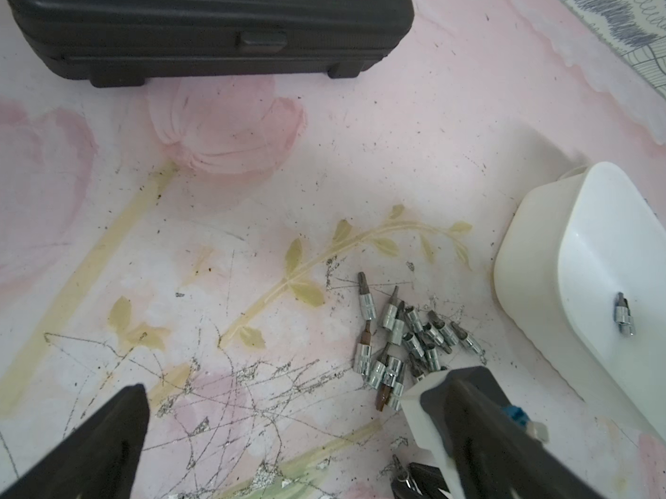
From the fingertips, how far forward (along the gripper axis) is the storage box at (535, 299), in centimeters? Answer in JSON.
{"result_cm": 14.1}
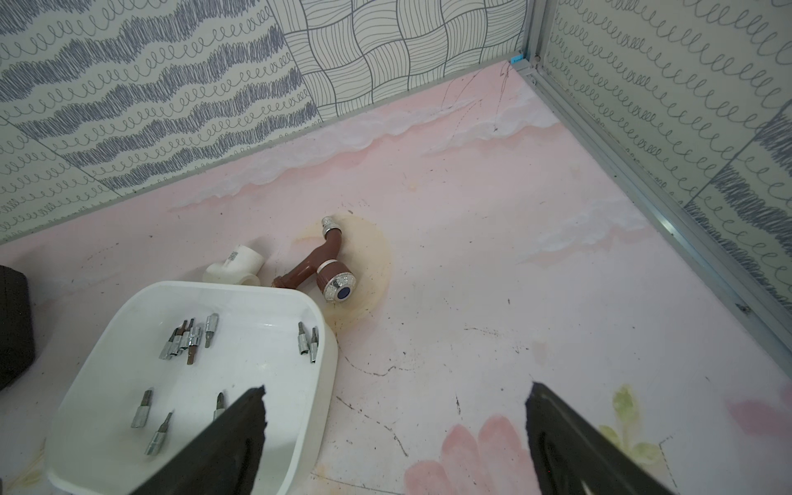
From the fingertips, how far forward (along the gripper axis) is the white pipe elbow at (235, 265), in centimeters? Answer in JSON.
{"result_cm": 21.8}
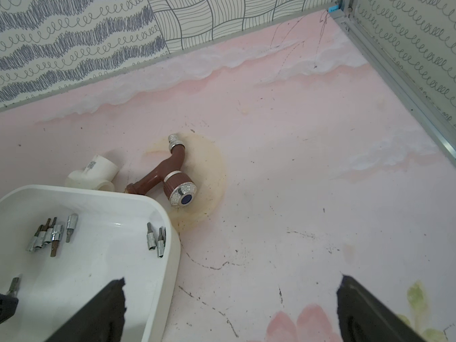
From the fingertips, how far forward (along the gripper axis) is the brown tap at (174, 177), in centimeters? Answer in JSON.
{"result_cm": 19.0}
